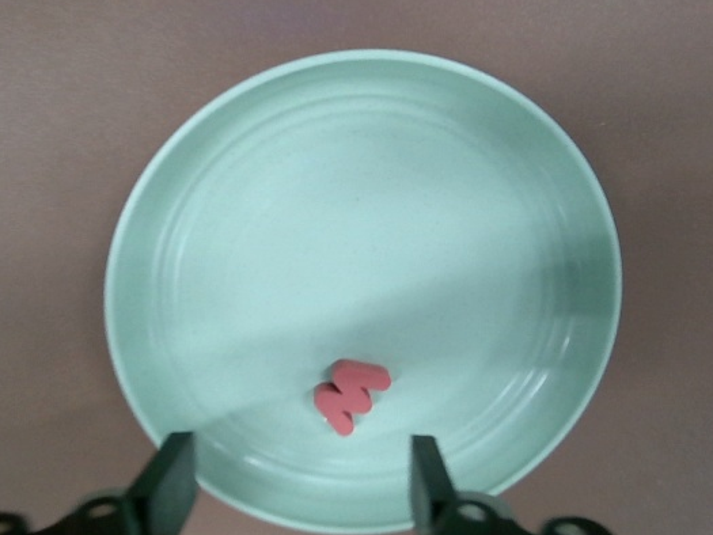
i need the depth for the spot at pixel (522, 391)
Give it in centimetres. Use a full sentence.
The spot at pixel (522, 391) is at a depth of 23.4 centimetres.
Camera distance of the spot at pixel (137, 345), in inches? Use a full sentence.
In camera coordinates, the spot at pixel (137, 345) has a depth of 8.0 inches.
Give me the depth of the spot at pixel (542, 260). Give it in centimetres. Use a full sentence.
The spot at pixel (542, 260) lies at roughly 21.8 centimetres from the camera.
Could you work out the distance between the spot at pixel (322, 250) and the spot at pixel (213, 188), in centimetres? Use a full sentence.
A string stretched from the spot at pixel (322, 250) to the spot at pixel (213, 188) would measure 4.9 centimetres.
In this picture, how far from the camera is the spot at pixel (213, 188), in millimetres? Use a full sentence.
The spot at pixel (213, 188) sits 199 millimetres from the camera.
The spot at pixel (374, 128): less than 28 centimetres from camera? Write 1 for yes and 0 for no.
1
